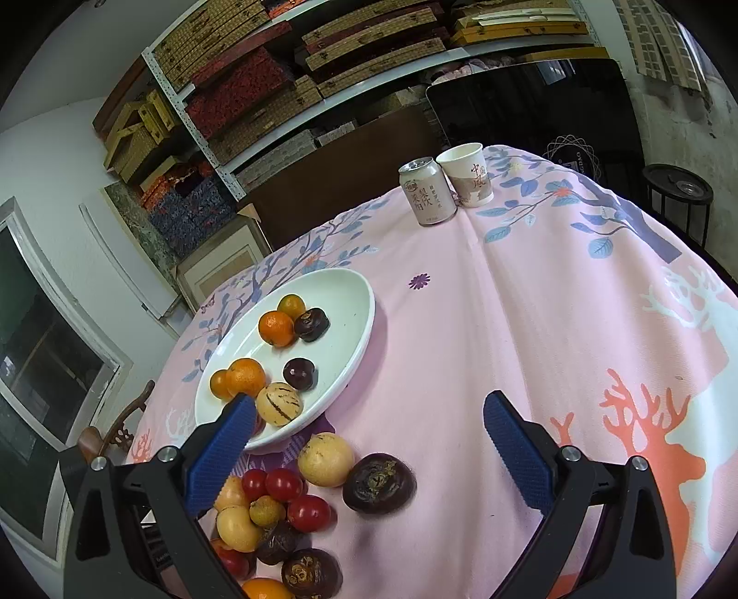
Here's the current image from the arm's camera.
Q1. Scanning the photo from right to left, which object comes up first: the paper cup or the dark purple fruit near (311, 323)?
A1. the paper cup

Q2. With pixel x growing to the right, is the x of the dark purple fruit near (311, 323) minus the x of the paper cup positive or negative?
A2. negative

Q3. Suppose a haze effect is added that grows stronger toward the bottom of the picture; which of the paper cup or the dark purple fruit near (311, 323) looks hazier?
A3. the dark purple fruit

